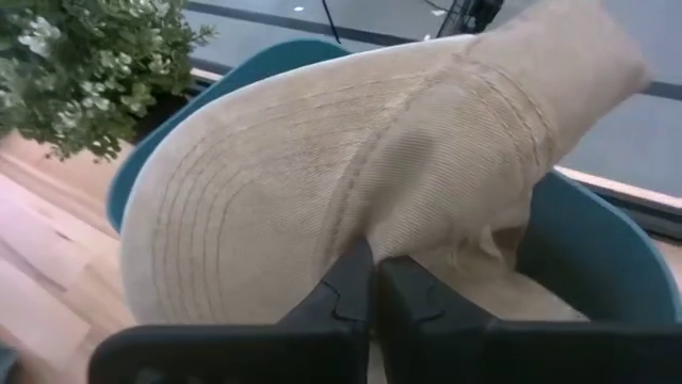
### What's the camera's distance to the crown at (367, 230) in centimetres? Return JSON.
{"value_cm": 10}

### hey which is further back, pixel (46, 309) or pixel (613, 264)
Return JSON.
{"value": "pixel (46, 309)"}

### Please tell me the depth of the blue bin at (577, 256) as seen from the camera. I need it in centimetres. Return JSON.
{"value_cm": 19}

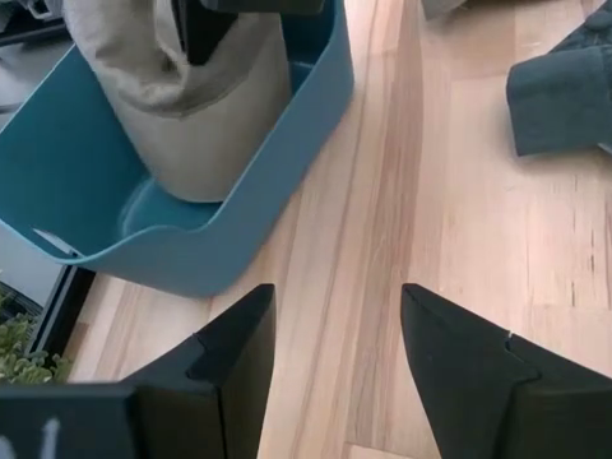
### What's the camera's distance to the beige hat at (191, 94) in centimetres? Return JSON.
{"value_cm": 27}

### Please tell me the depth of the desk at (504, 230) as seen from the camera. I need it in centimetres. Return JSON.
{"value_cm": 26}

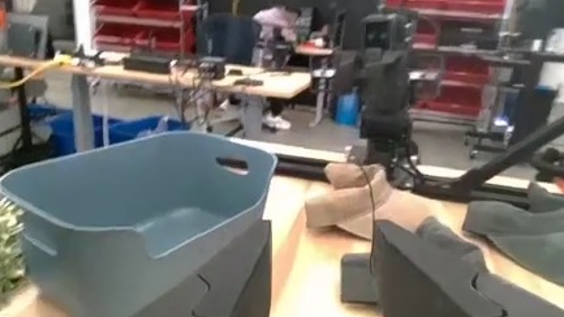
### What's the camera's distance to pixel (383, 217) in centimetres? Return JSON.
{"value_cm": 60}

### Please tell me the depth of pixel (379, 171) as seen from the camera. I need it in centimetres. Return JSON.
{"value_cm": 65}

